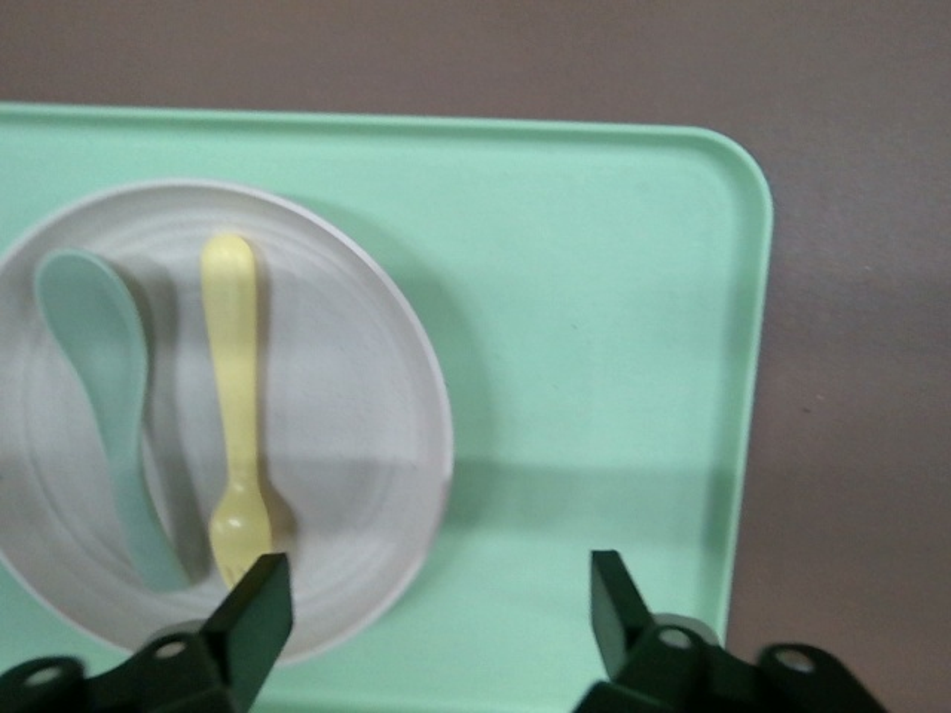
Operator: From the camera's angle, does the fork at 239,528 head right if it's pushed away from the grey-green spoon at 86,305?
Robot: yes
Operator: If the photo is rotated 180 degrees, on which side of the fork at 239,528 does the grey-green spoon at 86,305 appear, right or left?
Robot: right
